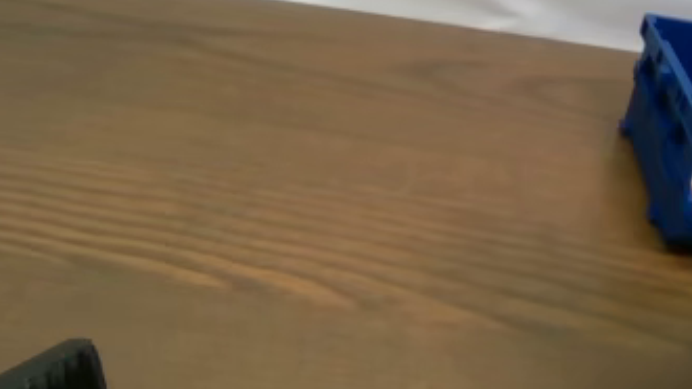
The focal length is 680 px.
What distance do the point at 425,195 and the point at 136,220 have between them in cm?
15.8

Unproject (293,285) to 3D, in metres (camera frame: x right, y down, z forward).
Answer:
(-0.024, 0.043, 0.335)

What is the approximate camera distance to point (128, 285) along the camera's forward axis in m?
0.331

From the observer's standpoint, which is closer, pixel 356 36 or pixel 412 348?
pixel 412 348

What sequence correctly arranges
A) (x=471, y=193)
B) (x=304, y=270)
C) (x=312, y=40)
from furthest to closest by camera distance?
(x=312, y=40) → (x=471, y=193) → (x=304, y=270)

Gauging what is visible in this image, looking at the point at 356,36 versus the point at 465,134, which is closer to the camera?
the point at 465,134

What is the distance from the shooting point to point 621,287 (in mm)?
345

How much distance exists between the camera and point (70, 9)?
1.848 feet

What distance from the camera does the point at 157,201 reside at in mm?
379

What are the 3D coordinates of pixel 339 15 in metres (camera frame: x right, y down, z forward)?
(-0.005, -0.158, 0.593)

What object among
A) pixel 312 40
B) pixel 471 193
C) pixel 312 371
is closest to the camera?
pixel 312 371

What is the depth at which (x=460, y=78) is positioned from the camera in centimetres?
51.8

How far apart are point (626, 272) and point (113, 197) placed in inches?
10.94

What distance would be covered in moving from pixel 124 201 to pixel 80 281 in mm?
59

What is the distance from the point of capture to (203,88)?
0.476 m

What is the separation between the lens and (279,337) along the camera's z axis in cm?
31.1

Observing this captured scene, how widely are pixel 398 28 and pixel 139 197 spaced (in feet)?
0.961

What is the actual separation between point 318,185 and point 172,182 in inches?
3.21

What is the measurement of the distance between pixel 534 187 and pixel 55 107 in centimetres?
30.6

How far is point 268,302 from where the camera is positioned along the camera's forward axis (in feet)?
1.075

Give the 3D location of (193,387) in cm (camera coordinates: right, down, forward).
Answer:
(-6.0, 7.7, 28.9)

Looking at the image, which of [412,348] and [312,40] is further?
[312,40]

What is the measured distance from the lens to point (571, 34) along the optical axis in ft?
1.844
